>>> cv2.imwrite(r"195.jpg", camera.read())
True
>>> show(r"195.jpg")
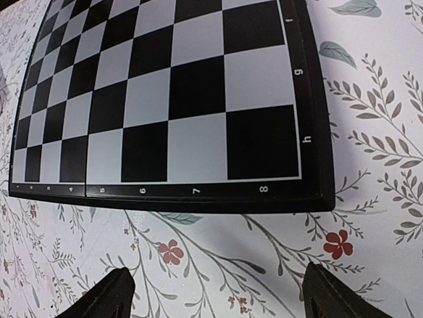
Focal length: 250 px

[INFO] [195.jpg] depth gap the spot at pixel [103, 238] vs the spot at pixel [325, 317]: 3 inches.
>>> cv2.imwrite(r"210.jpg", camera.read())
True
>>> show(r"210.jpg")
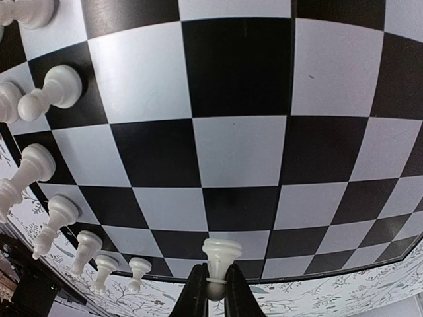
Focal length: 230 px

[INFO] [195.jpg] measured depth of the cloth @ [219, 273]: 5 inches.
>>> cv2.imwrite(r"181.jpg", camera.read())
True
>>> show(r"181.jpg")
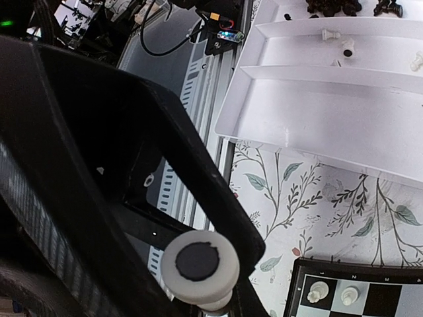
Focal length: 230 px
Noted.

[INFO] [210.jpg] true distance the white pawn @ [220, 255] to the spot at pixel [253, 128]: 2 inches.
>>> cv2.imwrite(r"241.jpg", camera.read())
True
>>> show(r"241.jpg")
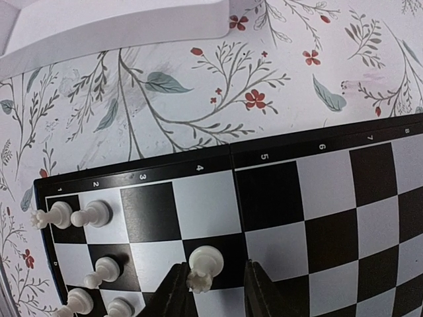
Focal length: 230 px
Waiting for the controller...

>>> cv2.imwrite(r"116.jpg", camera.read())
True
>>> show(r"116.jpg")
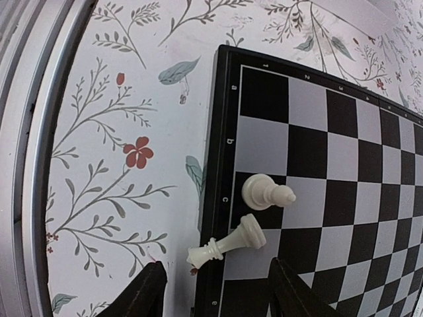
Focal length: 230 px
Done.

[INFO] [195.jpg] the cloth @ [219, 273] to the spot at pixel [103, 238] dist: 3 inches.
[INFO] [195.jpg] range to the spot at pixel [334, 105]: 4 inches.
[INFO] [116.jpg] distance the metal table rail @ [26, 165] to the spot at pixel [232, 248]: 5 inches.
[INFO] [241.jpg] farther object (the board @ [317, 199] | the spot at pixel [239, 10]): The spot at pixel [239, 10].
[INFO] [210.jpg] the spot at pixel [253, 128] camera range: 3 inches.
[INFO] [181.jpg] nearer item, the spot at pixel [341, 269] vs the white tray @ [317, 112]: The spot at pixel [341, 269].
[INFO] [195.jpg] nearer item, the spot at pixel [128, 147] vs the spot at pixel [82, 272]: The spot at pixel [128, 147].
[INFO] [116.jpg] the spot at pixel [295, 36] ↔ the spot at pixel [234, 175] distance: 5 inches.
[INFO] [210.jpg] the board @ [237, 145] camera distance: 3 inches.
